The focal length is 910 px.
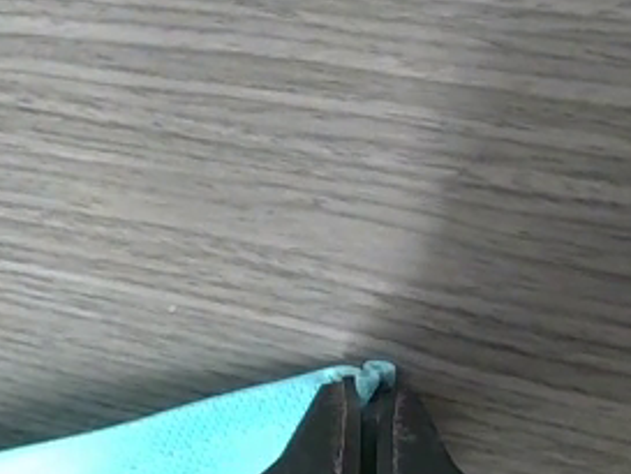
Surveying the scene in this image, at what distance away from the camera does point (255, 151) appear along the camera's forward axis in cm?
15.1

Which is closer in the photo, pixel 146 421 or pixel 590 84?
pixel 590 84

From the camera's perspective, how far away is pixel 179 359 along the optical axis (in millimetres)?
164

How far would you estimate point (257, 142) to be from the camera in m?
0.151

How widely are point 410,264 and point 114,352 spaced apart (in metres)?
0.059

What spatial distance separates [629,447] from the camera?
138 mm

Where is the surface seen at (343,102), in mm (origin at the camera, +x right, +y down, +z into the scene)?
(5, -21, 145)

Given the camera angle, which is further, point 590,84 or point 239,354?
point 239,354

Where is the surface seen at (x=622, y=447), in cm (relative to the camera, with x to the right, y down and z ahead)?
(4.9, 3.3, 13.9)

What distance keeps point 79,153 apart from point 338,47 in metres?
0.051

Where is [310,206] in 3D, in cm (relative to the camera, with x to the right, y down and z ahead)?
(-0.1, -0.5, 15.0)

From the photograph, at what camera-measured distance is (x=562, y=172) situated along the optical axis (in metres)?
0.135

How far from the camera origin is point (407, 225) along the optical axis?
0.145 metres

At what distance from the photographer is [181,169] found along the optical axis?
0.157 metres

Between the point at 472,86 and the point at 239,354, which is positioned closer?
the point at 472,86

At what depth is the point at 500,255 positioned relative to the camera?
14.0 centimetres

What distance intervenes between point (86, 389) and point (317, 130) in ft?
0.223

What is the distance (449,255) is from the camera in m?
0.143

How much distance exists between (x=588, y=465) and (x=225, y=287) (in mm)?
68

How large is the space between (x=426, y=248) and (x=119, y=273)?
0.057m
